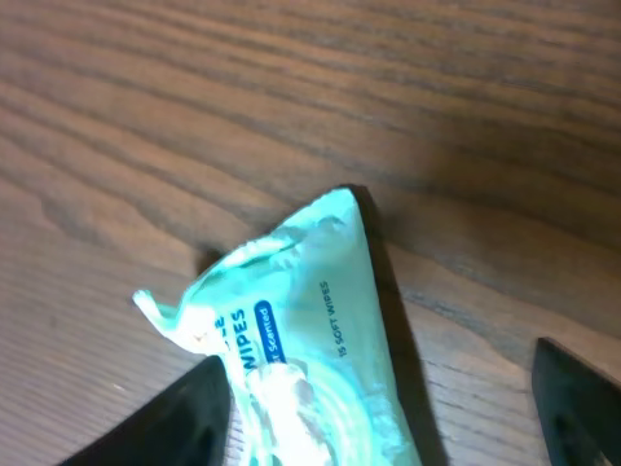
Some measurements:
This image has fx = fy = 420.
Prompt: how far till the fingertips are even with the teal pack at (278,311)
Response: 2.5 centimeters

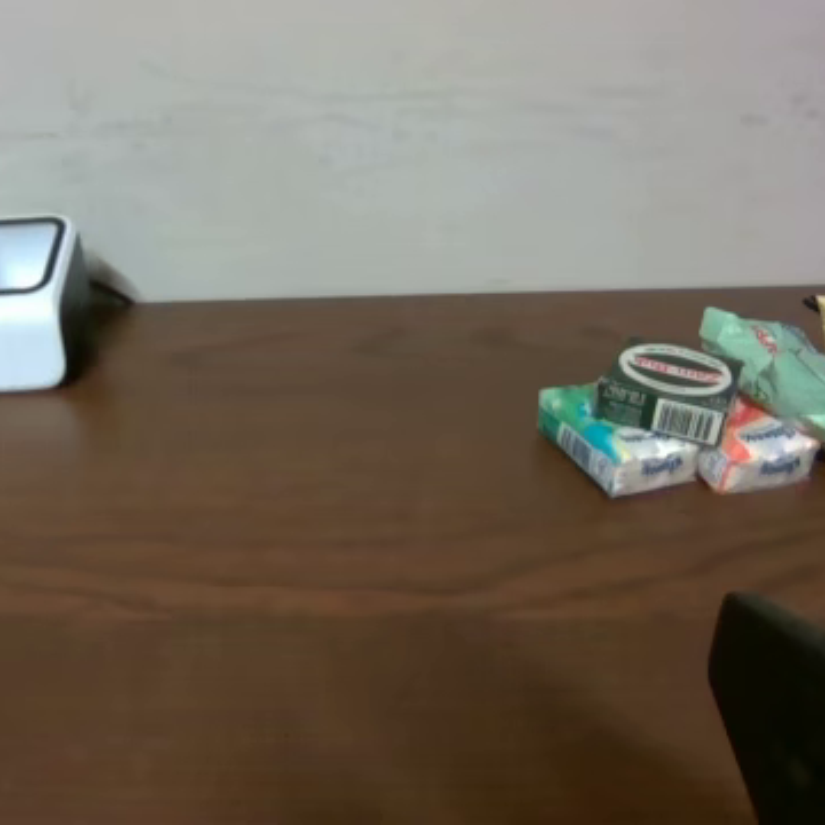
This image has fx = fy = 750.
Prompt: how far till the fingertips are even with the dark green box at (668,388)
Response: 27.3 centimeters

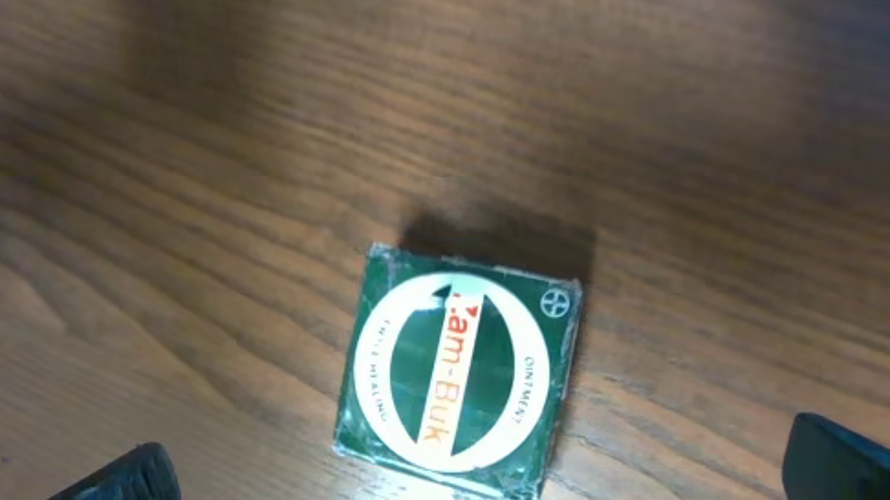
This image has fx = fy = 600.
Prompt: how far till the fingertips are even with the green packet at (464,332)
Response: 7.4 centimeters

